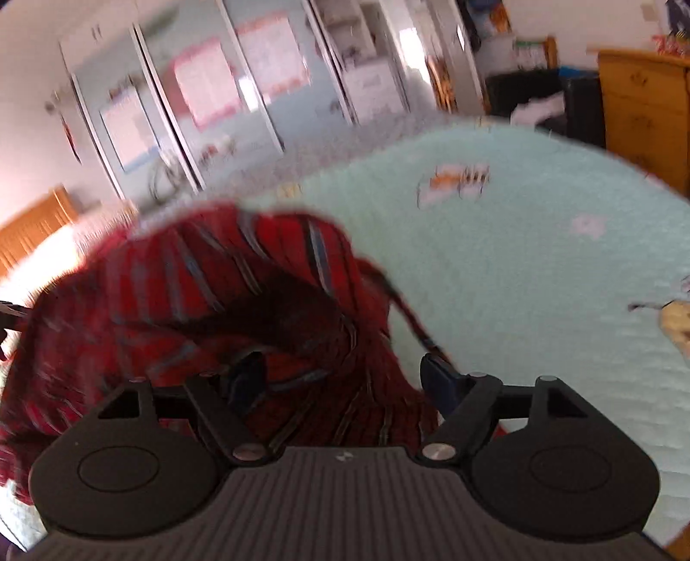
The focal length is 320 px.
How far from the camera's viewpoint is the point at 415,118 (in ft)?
3.51

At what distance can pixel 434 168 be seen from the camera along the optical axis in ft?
1.91

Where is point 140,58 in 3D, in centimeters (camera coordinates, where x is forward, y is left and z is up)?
(153.2, 152.1, 168.0)

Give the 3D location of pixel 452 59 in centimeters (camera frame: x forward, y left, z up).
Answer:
(200.4, -83.7, 181.9)

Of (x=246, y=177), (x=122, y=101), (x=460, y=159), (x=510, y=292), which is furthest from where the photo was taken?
(x=122, y=101)

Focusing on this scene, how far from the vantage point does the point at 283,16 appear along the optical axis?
160.0 centimetres

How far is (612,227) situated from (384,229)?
309mm

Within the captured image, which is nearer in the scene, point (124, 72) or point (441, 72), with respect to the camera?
point (124, 72)

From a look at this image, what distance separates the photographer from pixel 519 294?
26.1 cm

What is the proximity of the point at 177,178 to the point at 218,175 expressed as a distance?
34.5cm

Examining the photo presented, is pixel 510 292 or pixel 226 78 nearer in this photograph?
pixel 510 292

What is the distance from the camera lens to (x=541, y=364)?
0.20 m

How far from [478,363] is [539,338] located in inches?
2.12

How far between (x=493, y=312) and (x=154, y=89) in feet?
8.45

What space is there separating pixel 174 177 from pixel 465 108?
2414mm

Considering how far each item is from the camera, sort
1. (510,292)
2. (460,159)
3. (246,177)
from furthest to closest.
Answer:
(246,177)
(460,159)
(510,292)

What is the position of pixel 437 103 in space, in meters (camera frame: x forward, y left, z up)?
(2.515, -0.816, 1.668)

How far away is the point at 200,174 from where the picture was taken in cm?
214.5

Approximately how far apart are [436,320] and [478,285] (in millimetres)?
57

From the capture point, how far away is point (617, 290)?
0.21 m

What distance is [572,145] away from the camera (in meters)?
0.48

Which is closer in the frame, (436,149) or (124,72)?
(436,149)

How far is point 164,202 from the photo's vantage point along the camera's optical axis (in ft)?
7.28
